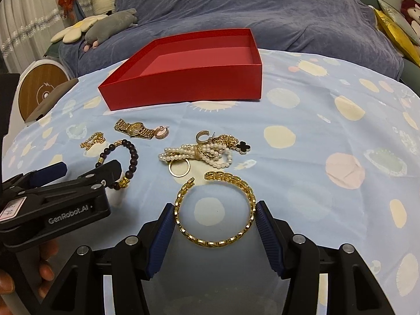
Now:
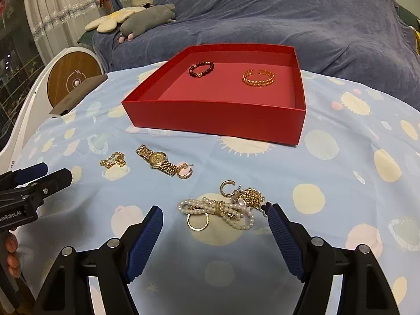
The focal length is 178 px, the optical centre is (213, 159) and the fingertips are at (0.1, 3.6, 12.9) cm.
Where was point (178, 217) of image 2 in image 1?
[160, 168]
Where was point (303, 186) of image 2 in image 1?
[272, 128]
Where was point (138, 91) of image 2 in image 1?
[111, 78]
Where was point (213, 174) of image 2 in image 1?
[187, 130]
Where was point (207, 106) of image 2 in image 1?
[176, 75]
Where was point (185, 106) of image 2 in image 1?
[157, 78]
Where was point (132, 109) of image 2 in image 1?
[108, 92]
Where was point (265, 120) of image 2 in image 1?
[228, 79]
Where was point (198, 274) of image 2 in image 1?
[187, 217]
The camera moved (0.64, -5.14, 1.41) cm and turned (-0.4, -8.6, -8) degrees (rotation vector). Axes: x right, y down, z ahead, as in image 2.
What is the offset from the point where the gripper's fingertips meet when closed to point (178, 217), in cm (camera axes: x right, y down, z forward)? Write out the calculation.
Match in image 1: (160, 168)
Lens distortion: small
Without the rotation = (160, 168) rotated by (0.4, 8.6, 8) degrees = (187, 161)
Disparity in y = 161 - 217 = -56 px
Pixels from centre = 161 - 159 = 2 px
Depth = (focal length * move down - pixels from centre * move ahead) / disparity = (178 * (-5.14) - 2 * 1.41) / (-56) = (-914.92 - 2.82) / (-56) = -917.74 / (-56) = 16.4 cm
Right of the camera ≈ -3.5 cm
Down from the camera ≈ 5.7 cm
From the fingertips = (right, down, depth) - fingertips = (-3.5, 5.7, 16.4) - (0.1, 3.6, 12.9) = (-3.6, 2.1, 3.5) cm
Would closing now pinch that exact spot? no
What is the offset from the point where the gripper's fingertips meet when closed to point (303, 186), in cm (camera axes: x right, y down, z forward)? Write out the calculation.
Match in image 1: (272, 128)
Lens distortion: too large to triangulate
Depth by eye ≈ 16.0 cm
Right of the camera ≈ 8.9 cm
Down from the camera ≈ 2.8 cm
From the fingertips = (right, down, depth) - fingertips = (8.9, 2.8, 16.0) - (0.1, 3.6, 12.9) = (8.8, -0.8, 3.1) cm
Would closing now pinch that exact spot? no
